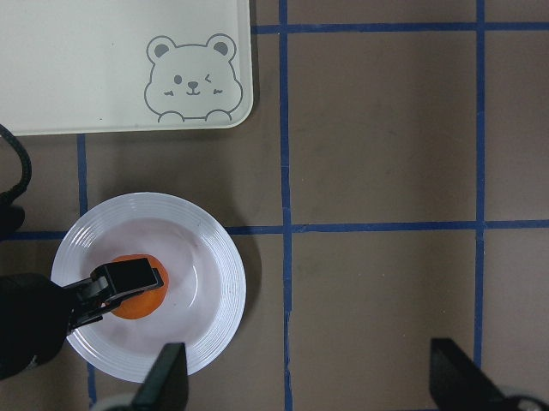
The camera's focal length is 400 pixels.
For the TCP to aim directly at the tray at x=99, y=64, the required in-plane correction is 0.221 metres to the left and 0.189 metres up.
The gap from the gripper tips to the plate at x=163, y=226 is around 0.340 metres.
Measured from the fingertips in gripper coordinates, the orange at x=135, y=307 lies 0.161 metres to the left, 0.079 metres down and 0.254 metres forward.
